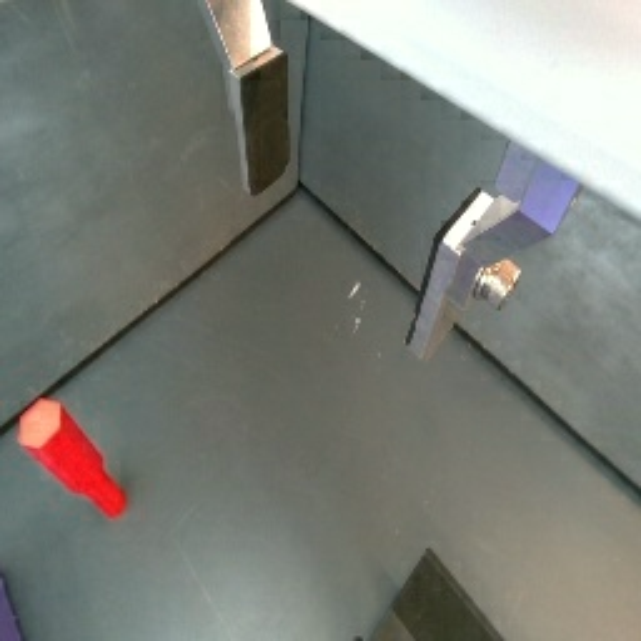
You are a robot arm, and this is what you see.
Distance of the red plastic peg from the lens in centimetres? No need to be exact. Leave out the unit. 20
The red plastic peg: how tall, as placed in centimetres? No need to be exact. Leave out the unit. 10
